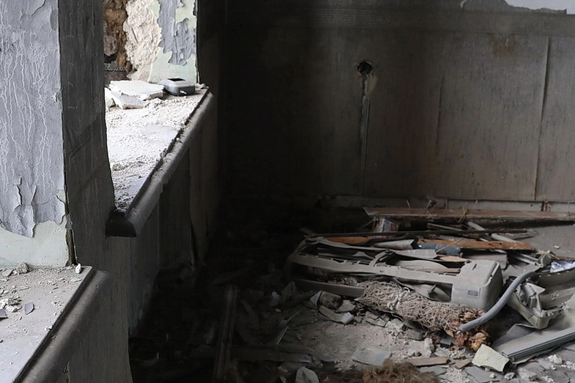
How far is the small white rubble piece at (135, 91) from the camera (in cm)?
333.7
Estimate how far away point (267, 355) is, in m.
3.178
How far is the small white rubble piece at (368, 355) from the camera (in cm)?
327.5
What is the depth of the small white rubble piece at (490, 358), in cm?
323.8
